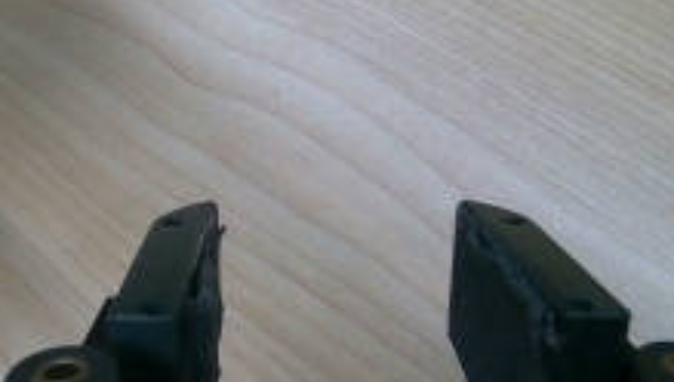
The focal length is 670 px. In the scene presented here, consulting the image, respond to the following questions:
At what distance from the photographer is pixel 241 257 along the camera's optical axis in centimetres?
16.8

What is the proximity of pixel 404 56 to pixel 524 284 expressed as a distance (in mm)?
116

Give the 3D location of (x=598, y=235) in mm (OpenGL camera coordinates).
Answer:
(63, -11, -166)

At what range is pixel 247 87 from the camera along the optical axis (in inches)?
7.29

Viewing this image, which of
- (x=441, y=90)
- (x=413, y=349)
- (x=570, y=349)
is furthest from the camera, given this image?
(x=441, y=90)

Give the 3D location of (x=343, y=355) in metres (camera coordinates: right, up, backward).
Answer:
(0.001, -0.039, -0.158)

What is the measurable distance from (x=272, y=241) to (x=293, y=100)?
0.040m

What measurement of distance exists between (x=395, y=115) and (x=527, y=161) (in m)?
0.036

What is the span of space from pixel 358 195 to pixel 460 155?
28 millimetres

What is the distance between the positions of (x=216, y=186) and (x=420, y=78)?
6.2 cm

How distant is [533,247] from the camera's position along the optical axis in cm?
8.7

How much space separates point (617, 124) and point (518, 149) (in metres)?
0.026

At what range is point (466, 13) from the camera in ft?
0.624

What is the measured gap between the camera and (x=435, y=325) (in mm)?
160

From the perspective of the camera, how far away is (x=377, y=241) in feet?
0.550

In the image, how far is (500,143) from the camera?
17.6 cm

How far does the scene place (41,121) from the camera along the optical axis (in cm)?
18.5

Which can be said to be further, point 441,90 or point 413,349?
point 441,90

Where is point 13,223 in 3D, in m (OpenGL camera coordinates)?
(-0.087, -0.009, -0.174)

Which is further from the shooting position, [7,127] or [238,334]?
[7,127]

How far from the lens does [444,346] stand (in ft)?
0.519

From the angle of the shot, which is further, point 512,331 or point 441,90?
point 441,90

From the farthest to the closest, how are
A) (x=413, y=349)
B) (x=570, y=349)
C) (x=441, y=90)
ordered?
(x=441, y=90) > (x=413, y=349) > (x=570, y=349)
